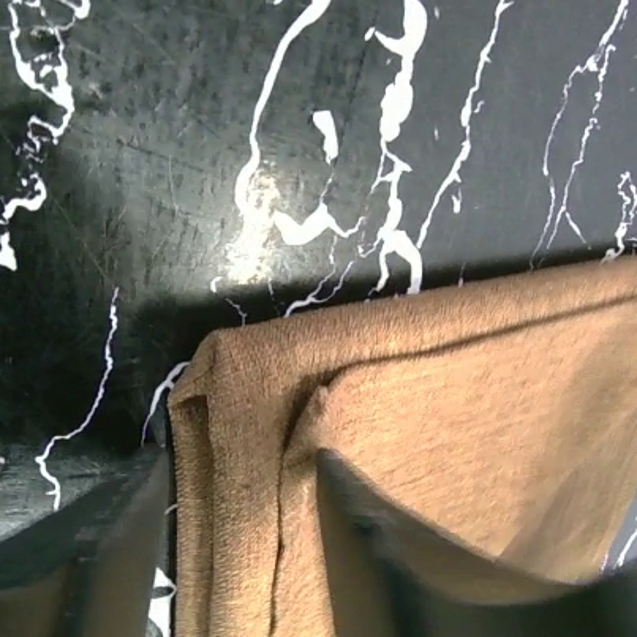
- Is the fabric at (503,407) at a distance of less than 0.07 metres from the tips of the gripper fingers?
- Nope
